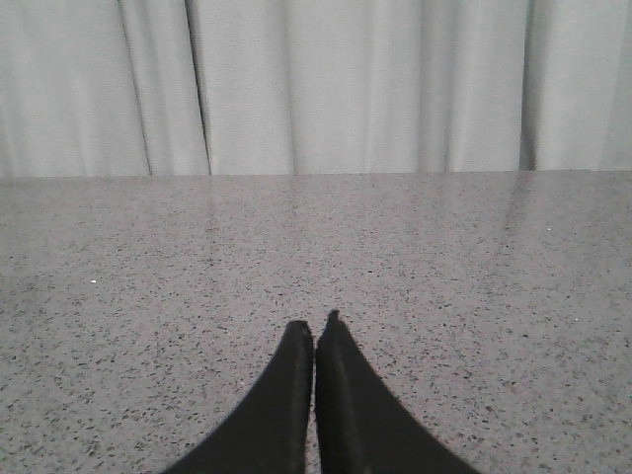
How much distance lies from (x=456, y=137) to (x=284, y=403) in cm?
57.6

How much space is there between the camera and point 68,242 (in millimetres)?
414

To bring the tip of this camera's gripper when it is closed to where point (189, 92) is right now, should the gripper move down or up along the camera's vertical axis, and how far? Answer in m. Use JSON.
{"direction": "up", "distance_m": 0.175}

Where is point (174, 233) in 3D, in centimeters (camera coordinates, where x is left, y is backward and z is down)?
(12.6, -43.2, 1.4)

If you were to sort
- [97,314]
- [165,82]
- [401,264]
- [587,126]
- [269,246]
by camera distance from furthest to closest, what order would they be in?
[587,126] > [165,82] > [269,246] > [401,264] > [97,314]

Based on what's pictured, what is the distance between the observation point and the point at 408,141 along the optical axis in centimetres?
60.3

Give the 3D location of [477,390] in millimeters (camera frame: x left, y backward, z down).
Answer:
(-81, -247, 87)

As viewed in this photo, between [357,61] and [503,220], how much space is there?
0.804ft

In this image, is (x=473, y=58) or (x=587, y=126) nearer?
(x=473, y=58)

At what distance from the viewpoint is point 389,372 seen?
0.258m

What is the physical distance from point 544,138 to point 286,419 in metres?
0.637

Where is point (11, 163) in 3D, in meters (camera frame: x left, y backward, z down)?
(0.360, -0.579, -0.064)

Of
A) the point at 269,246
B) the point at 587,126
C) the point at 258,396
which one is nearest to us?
the point at 258,396

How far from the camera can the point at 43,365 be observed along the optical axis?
26.4 cm

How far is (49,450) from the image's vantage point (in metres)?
0.210

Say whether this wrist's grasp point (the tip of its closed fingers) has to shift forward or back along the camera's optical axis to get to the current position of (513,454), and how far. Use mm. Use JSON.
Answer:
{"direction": "forward", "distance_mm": 93}

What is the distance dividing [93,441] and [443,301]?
21.8 cm

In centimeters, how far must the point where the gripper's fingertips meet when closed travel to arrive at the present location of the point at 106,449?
14.7

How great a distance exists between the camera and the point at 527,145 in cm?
64.0

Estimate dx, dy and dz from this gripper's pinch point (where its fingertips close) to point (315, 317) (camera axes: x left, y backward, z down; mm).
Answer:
(0, -191, 30)

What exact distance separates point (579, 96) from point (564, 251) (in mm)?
288

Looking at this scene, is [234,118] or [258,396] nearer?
[258,396]

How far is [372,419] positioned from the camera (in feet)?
0.244

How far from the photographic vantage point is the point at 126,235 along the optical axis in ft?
1.401

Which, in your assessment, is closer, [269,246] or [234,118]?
[269,246]

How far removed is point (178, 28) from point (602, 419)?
20.06 inches

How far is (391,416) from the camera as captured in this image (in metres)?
0.076
